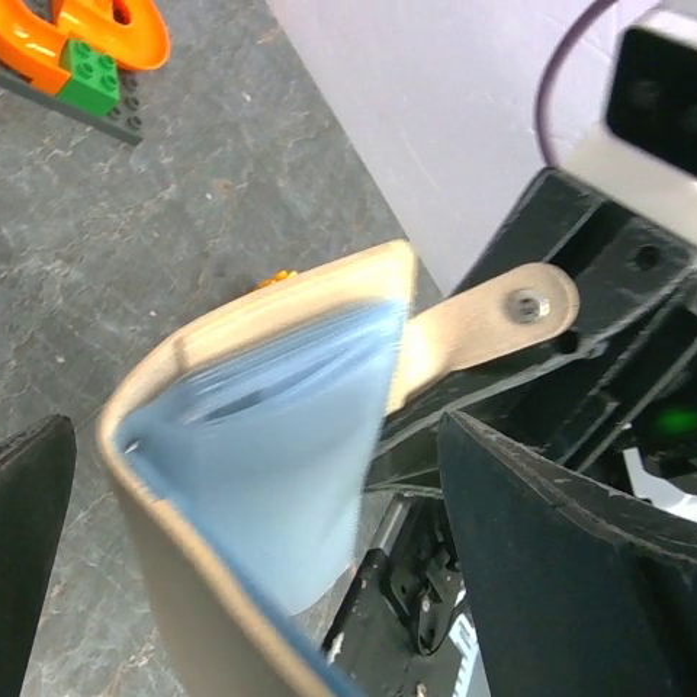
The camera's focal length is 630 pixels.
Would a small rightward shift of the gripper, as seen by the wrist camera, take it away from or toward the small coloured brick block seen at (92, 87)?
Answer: away from
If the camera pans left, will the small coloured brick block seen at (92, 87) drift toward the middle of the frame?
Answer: yes
